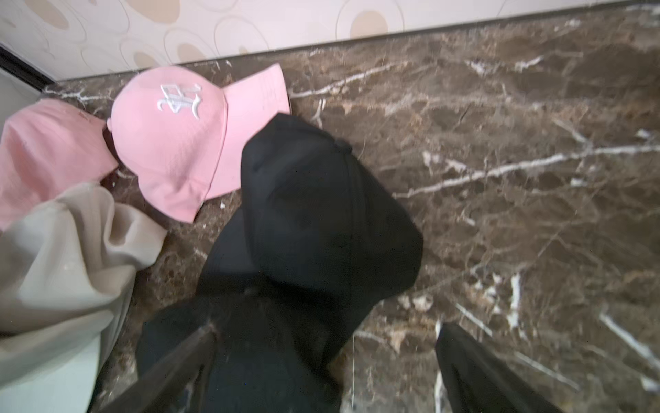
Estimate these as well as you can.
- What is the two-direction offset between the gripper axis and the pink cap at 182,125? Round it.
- 16 cm left / 5 cm up
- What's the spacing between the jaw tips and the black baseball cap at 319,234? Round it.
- roughly 7 cm
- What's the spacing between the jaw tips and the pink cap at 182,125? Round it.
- roughly 26 cm
